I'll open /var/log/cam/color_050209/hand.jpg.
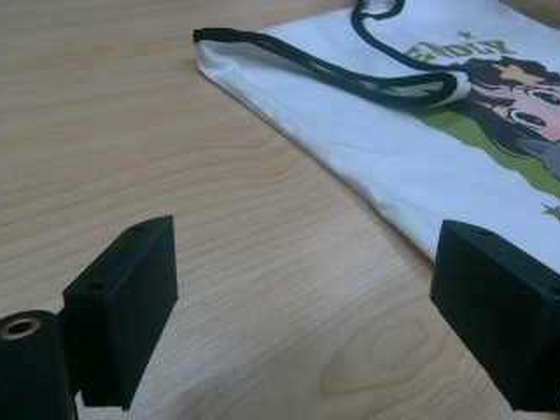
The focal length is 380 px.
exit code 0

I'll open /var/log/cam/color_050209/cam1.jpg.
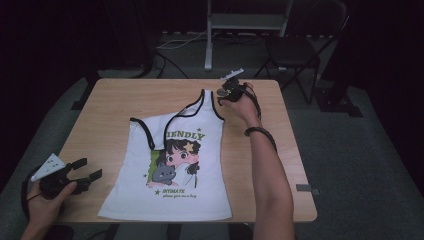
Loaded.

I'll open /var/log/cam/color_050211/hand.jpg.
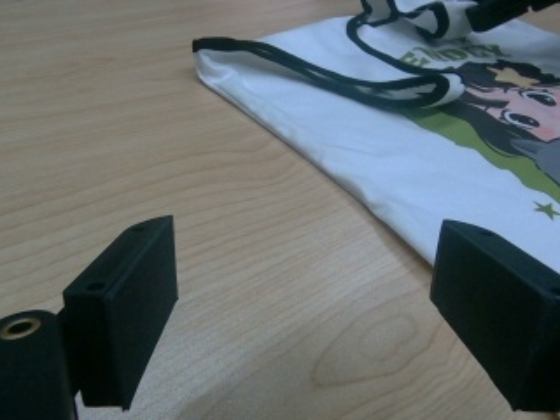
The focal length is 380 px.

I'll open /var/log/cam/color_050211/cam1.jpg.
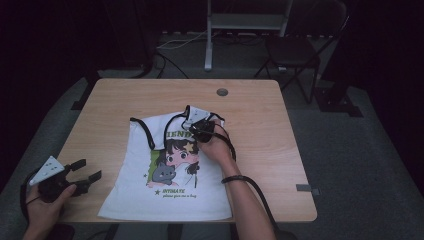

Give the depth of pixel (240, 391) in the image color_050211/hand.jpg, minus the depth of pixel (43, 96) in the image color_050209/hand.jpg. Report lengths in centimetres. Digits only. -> -10.6
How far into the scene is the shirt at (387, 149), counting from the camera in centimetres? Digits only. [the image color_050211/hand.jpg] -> 21.5
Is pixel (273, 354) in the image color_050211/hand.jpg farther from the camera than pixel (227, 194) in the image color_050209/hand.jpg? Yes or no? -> no
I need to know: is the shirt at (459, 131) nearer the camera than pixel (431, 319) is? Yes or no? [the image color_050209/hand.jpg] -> no
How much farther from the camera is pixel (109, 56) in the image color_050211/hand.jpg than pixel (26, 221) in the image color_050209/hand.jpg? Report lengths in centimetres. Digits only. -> 13.9
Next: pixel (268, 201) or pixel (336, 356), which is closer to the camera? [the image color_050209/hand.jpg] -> pixel (336, 356)
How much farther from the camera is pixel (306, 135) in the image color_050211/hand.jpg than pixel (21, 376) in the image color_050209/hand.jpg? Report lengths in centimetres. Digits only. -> 16.8
